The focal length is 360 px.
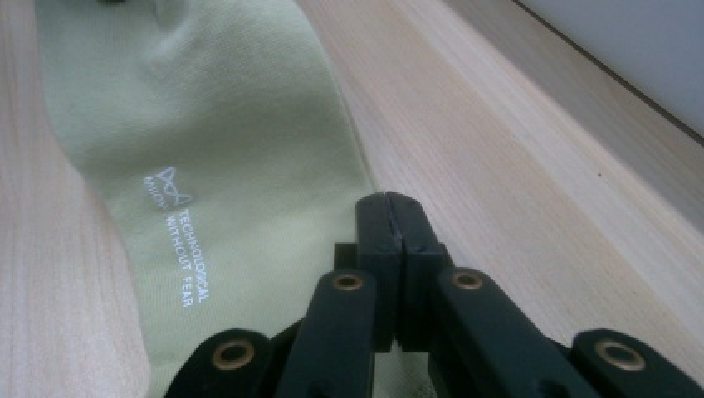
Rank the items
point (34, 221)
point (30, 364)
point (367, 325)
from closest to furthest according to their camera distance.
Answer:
point (367, 325), point (30, 364), point (34, 221)

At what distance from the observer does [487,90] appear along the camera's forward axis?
149mm

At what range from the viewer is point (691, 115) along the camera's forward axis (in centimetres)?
12.9

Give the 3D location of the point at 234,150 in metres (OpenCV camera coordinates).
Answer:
(-0.035, -0.015, 0.108)

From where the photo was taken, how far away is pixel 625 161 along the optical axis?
5.14 inches

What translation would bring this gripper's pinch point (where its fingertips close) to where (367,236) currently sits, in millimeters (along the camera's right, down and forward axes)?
(-5, 1, -35)

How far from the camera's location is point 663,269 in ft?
0.364

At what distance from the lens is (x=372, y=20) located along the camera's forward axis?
0.173 meters

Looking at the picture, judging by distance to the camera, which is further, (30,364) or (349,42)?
(349,42)

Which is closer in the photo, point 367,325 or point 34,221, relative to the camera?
point 367,325

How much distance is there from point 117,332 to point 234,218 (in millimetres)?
48

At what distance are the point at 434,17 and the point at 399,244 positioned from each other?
0.464ft

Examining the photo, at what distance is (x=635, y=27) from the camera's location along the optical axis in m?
0.132

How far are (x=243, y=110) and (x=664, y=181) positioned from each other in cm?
14.5

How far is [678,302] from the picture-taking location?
0.106m

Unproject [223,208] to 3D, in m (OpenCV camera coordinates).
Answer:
(-0.037, 0.003, 0.105)

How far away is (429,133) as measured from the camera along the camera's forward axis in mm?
138

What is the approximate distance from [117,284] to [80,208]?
0.034 metres

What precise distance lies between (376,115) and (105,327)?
0.115 meters

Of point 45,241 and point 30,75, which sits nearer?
point 45,241

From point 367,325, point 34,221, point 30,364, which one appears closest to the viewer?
point 367,325

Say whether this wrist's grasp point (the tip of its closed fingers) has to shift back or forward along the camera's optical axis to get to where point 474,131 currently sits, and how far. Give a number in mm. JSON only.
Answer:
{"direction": "forward", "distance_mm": 26}

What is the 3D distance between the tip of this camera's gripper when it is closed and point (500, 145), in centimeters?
5.9

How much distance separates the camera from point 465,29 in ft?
0.554

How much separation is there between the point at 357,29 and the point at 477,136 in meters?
0.079

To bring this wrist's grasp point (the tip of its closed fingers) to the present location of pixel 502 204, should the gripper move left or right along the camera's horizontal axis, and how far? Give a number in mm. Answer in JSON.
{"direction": "right", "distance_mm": 43}

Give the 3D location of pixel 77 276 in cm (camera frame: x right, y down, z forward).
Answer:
(-8.6, 2.4, 11.2)
